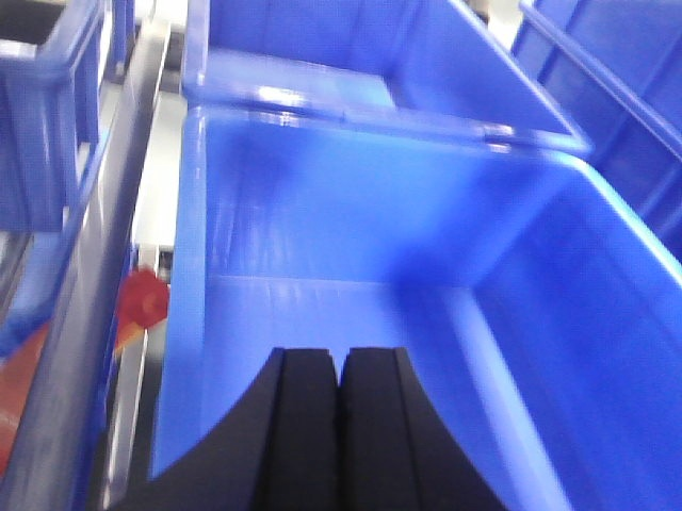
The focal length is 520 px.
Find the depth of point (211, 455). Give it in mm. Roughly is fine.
79
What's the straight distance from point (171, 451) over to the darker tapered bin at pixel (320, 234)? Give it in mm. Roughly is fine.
286
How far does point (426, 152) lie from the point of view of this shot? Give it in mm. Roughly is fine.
433
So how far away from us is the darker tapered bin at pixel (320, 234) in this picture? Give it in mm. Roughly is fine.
467
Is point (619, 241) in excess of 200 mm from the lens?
yes
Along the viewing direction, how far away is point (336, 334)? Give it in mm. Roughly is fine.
464
